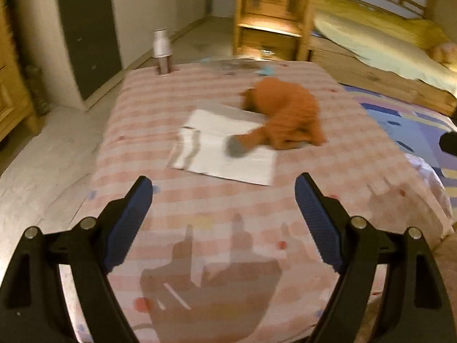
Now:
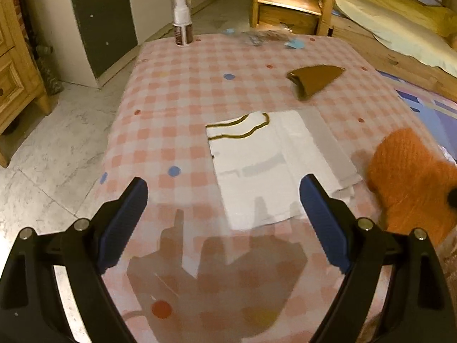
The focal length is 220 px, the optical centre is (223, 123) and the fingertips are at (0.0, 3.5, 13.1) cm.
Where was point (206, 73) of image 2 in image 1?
[182, 102]
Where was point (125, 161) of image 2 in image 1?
[109, 181]
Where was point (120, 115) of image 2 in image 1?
[106, 140]
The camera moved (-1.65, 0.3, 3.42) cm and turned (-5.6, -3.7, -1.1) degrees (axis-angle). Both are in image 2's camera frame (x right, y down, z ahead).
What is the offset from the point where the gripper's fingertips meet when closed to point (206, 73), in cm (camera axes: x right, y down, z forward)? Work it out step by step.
Same point in image 1: (182, 102)
Lens distortion: small
Corrected for the turn = (182, 102) rotated by (5.6, 3.7, 1.1) degrees = (197, 80)
Disparity in x = 197 - 206 = -9 px, too small to triangulate
Depth by eye ≈ 31.0 cm
Right of the camera ≈ -2.5 cm
Down from the camera ≈ -7.2 cm
From the fingertips = (right, down, depth) - fingertips = (-2.5, -7.2, 31.0) - (0.0, 3.5, 13.1) = (-2.5, -10.7, 17.9) cm
Between the fingers? no
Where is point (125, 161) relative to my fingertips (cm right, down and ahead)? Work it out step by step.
Same point in image 1: (109, 181)
Lens distortion: too large to triangulate
Depth by eye ≈ 20.2 cm
Right of the camera ≈ -9.8 cm
Down from the camera ≈ 3.8 cm
From the fingertips = (right, down, depth) - fingertips = (-9.8, 3.8, 20.2) - (0.0, 3.5, 13.1) = (-9.8, 0.3, 7.1) cm
Between the fingers? no
